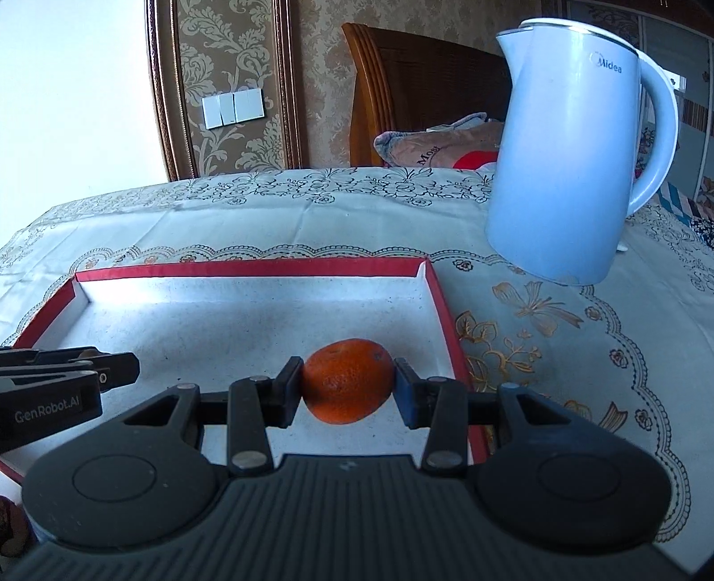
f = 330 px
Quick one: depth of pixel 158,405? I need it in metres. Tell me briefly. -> Seen from the camera, pixel 158,405 lies at a depth of 0.075 metres.
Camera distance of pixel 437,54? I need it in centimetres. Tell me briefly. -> The range from the camera to pixel 437,54 is 110.6 centimetres.
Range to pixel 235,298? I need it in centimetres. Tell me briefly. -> Pixel 235,298 appears at a camera distance of 24.2 centimetres.
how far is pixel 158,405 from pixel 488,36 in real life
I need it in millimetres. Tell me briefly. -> A straight line from pixel 488,36 to pixel 158,405 would be 2064 millimetres long.
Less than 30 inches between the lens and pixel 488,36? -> No
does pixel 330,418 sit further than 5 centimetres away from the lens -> Yes
